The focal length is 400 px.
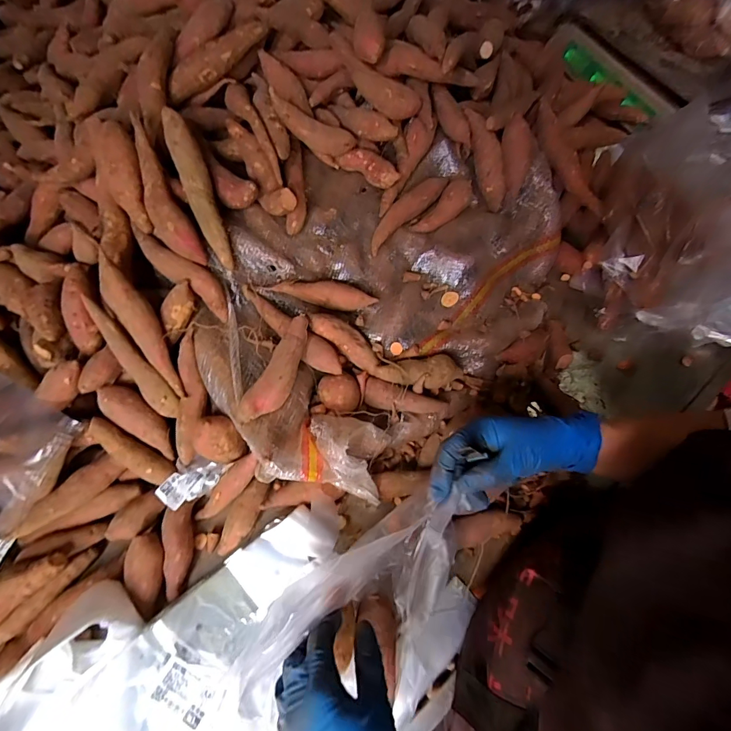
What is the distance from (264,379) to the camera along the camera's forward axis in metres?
0.418

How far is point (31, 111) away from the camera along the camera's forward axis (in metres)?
0.581

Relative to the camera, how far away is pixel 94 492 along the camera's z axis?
441 millimetres

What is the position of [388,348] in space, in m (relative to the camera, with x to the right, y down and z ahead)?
(0.028, -0.021, 0.496)

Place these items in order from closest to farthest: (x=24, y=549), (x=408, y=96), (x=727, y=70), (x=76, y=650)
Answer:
(x=76, y=650)
(x=24, y=549)
(x=408, y=96)
(x=727, y=70)

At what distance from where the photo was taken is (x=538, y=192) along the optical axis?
0.571 m

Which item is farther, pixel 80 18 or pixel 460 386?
pixel 80 18

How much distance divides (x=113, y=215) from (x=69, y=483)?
0.295 metres

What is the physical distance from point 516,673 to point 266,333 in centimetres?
40.1

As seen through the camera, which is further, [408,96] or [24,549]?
[408,96]

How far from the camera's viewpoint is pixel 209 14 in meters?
0.473

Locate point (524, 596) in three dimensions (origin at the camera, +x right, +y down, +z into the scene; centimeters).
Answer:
(13.3, 19.4, 33.8)

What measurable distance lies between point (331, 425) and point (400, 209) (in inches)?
11.94

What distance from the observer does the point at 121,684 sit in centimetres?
36.6

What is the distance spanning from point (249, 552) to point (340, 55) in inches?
24.47

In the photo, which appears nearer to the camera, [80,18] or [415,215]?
[415,215]

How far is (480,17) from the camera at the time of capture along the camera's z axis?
2.136ft

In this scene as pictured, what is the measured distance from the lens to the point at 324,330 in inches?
18.24

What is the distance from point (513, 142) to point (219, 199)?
1.292 ft

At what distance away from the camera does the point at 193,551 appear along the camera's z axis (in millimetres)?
449

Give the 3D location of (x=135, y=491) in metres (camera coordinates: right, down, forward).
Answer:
(-0.262, 0.144, 0.459)

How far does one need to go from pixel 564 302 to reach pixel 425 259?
0.233 meters

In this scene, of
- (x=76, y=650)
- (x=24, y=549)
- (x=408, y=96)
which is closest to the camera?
(x=76, y=650)
